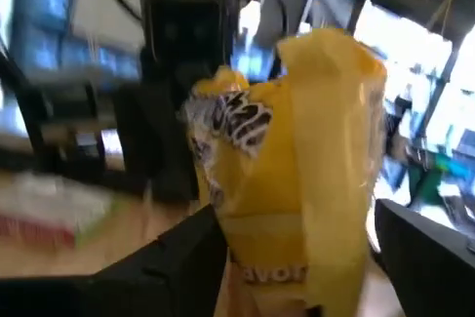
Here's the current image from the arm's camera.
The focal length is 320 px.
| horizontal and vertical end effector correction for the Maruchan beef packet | left by 0.3 inches; up by 1.3 inches |
